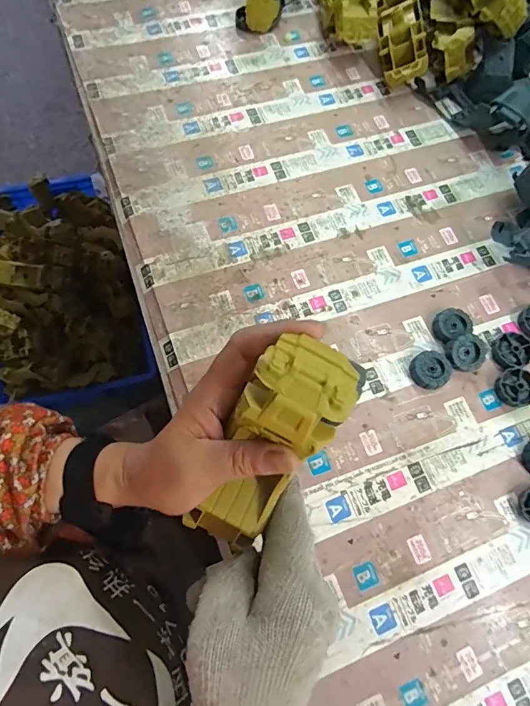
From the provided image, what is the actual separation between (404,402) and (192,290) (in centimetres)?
25.2

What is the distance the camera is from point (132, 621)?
0.304 m

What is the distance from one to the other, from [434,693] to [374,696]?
50 mm

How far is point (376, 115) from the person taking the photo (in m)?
0.560

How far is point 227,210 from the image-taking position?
0.491 meters

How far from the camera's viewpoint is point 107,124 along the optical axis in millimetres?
529

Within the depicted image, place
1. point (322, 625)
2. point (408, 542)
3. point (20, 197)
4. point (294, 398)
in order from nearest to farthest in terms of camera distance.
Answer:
point (294, 398), point (322, 625), point (408, 542), point (20, 197)

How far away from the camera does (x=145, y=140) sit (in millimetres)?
523

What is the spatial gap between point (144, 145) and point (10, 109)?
1408mm

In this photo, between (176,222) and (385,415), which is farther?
(176,222)

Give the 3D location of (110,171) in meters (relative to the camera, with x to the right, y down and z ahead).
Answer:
(-0.190, -0.224, 0.509)

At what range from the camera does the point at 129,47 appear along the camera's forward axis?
0.581 metres

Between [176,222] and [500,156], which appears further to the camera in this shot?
[500,156]

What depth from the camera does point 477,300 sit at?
1.521ft

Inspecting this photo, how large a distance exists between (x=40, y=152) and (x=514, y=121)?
1.454 metres

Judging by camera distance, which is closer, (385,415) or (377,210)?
(385,415)

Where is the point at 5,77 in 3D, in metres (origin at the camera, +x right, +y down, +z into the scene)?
(-0.983, -1.044, 1.563)

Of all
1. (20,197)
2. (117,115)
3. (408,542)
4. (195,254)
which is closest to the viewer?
(408,542)

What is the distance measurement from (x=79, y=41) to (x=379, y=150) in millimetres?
449

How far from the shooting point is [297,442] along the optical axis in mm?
220

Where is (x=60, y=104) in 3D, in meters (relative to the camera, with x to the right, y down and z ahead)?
(-0.711, -0.865, 1.434)

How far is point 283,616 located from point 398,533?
0.630 feet

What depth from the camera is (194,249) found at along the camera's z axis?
47.0 cm
